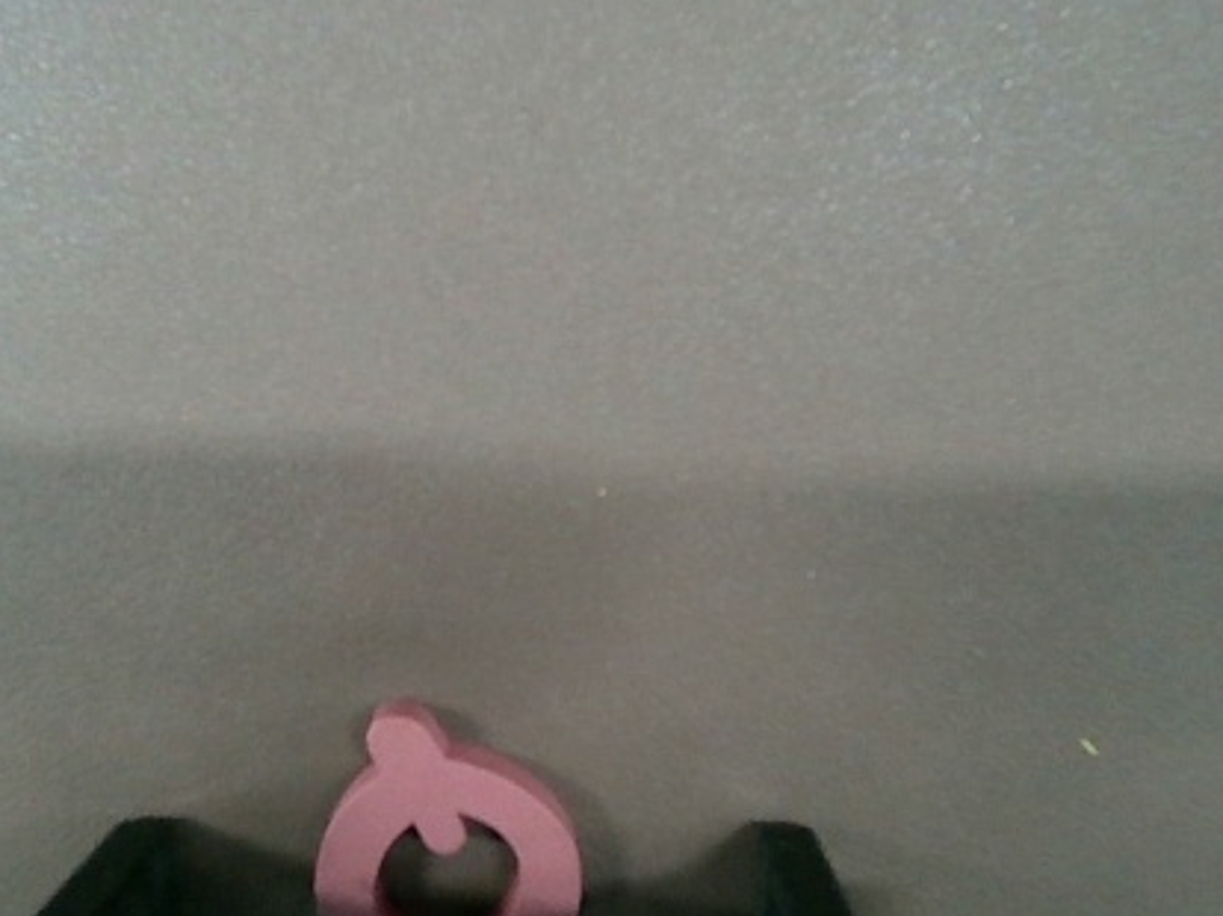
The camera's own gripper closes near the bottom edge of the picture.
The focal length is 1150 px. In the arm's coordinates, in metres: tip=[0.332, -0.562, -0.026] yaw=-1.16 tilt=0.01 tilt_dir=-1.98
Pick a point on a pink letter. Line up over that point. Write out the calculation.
Pink letter: pixel (453, 873)
Spot straight below the gripper: (469, 894)
Error right in the picture ≈ -0.001 m
Error up in the picture ≈ 0.011 m
Picture right, in the arm's axes = (cos(yaw), sin(yaw)) = (cos(-1.16), sin(-1.16)) = (0.399, -0.917)
Picture up, in the arm's axes = (-sin(yaw), cos(yaw)) = (0.917, 0.399)
Move = error right × picture right + error up × picture up = -0.001 × (0.399, -0.917) + 0.011 × (0.917, 0.399) = (0.010, 0.005) m
Goal = tip + move = (0.332, -0.562) + (0.010, 0.005) = (0.342, -0.557) m
Length of the move = √(0.010² + 0.005²) = 0.011 m
Lined up before the move (within 0.02 m)? 0.011 < 0.02, so yes
